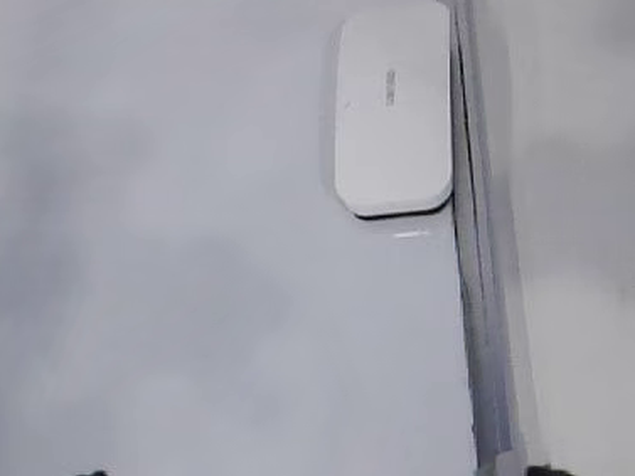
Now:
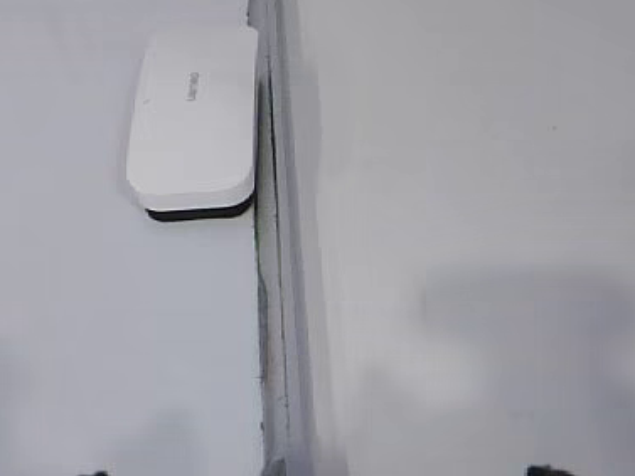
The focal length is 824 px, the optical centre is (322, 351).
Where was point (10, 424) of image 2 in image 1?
[261, 422]
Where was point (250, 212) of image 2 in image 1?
[448, 209]
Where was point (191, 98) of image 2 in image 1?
[389, 102]
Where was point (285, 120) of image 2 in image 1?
[476, 98]
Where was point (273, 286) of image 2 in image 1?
[475, 289]
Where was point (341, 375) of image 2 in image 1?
[541, 375]
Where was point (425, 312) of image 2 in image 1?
[621, 308]
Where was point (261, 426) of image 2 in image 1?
[472, 429]
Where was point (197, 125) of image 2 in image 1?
[396, 128]
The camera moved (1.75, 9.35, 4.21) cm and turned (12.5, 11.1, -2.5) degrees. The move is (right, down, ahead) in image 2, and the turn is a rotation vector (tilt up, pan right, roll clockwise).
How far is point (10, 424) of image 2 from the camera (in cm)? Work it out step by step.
Same point in image 1: (261, 422)
Lens distortion: small
Corrected for the turn = (261, 422) rotated by (-12.5, -11.1, 2.5) degrees = (81, 609)
Parallax in y = 609 − 424 = 185 px
Pixels from centre = 609 − 351 = 258 px
Depth = (focal length × move down − pixels from centre × move ahead) ÷ parallax = (824 × 9.35 − 258 × 4.21) ÷ 185 = (7704.4 − 1086.18) ÷ 185 = 6618.22 ÷ 185 = 35.8 cm
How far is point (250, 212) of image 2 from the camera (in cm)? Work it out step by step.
Same point in image 1: (448, 209)
Lens distortion: small
Corrected for the turn = (448, 209) rotated by (-12.5, -11.1, 2.5) degrees = (288, 393)
Parallax in y = 393 − 212 = 181 px
Pixels from centre = 393 − 351 = 42 px
Depth = (focal length × move down − pixels from centre × move ahead) ÷ parallax = (824 × 9.35 − 42 × 4.21) ÷ 181 = (7704.4 − 176.82) ÷ 181 = 7527.58 ÷ 181 = 41.6 cm
